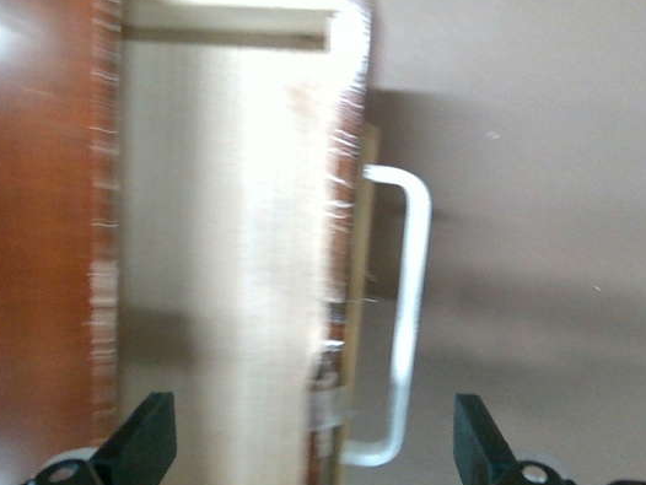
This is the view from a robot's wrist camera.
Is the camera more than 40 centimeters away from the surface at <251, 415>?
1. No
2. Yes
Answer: 1
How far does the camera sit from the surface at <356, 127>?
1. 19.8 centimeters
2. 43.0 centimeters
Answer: 1
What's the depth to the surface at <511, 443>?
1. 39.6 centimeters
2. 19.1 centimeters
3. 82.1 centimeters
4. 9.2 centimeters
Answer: 1
